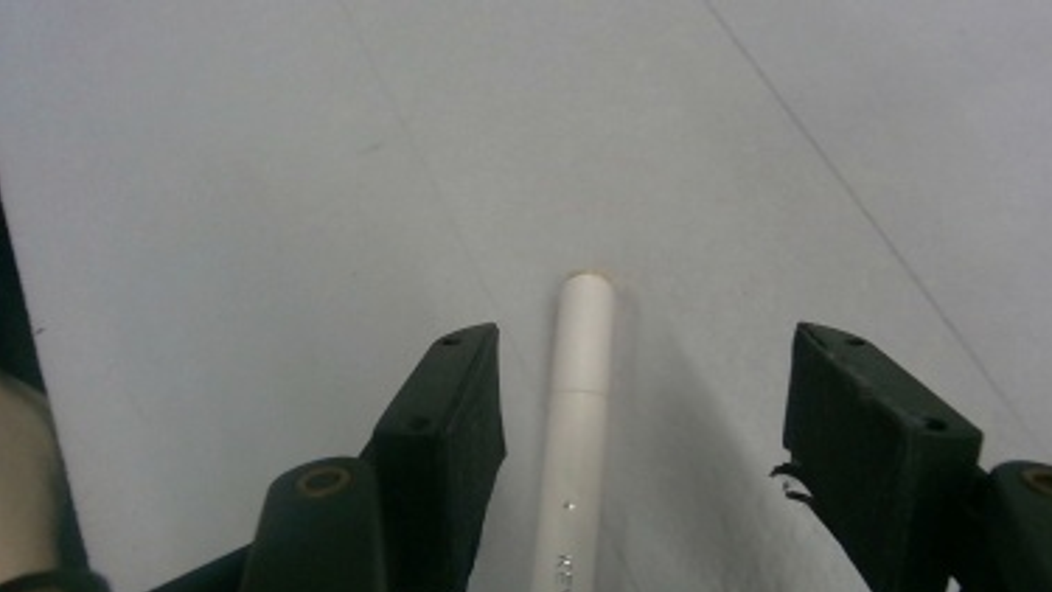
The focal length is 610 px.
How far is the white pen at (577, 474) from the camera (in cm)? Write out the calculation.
Real size ≈ 1.2 cm
Opposite edges: (542, 471), (601, 476)
Apparent size = √((601 − 542)² + (476 − 471)²) = 59 px
Depth = focal length × real size / apparent size = 610 × 1.2 / 59 = 12.4 cm
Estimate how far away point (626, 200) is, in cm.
15.6
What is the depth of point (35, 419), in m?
0.148
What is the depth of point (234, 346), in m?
0.150
